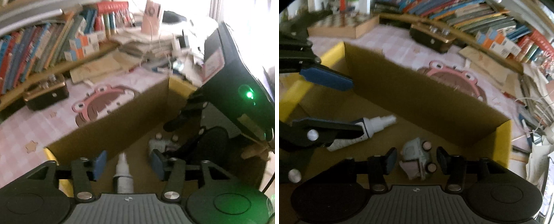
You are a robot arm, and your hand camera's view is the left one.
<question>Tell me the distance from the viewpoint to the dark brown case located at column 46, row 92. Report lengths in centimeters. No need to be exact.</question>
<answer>around 35 cm</answer>
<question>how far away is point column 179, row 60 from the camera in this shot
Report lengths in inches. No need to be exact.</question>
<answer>around 23 in</answer>
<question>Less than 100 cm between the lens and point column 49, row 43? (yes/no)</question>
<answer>yes</answer>
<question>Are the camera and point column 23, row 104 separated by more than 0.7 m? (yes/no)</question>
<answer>no</answer>
